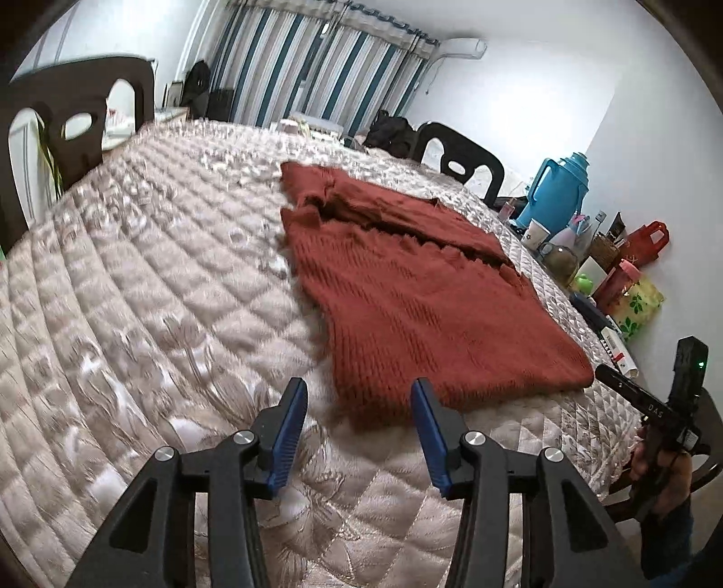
(1) Can you estimate how far pixel (x=319, y=200) is from pixel (x=205, y=187) in mm? No need to be exact. Spell it out.
Solution: one hundred thirty-three millimetres
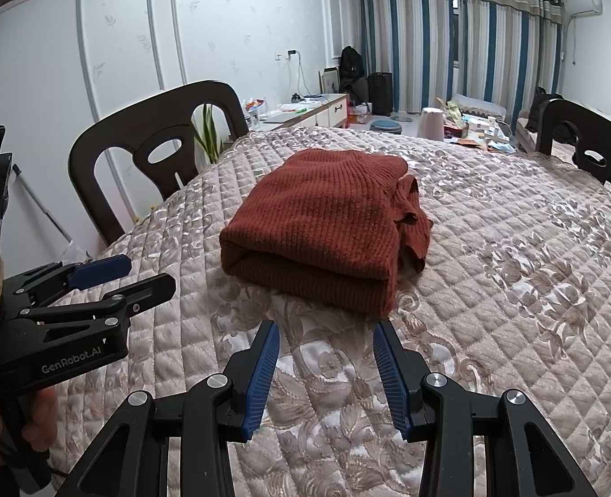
(2) Can you estimate how far pixel (x=331, y=109) is from pixel (x=450, y=297) in mm? No need to be exact. Spell it out.
Solution: two thousand seven hundred forty-one millimetres
